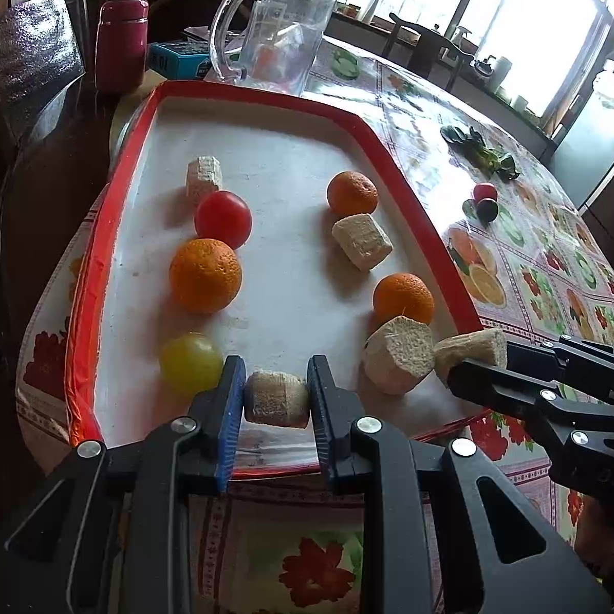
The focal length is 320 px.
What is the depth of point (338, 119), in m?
0.293
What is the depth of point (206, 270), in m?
0.132
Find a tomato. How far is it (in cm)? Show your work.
Pixel: (223, 216)
Edges: (196, 208), (251, 227)
Span in the image = √((251 − 196)² + (227 − 208)²) = 58 px
Physical span ≈ 3.1 cm
Depth = focal length × physical span ÷ span in the image = 320 × 3.1 ÷ 58 = 17.1 cm
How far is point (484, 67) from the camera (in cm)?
113.8
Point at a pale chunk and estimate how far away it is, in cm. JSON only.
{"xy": [397, 355], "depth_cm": 13.3}
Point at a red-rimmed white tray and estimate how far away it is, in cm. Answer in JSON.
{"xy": [303, 301], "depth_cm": 17.1}
